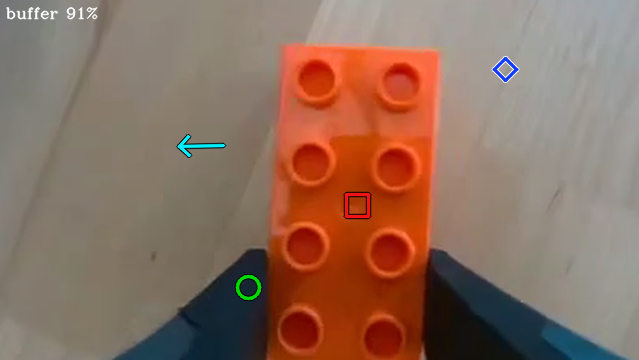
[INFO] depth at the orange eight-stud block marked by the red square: 4.0 inches
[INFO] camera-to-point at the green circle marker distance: 3.3 inches
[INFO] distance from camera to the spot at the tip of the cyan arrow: 4.9 inches
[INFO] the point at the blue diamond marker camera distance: 4.9 inches
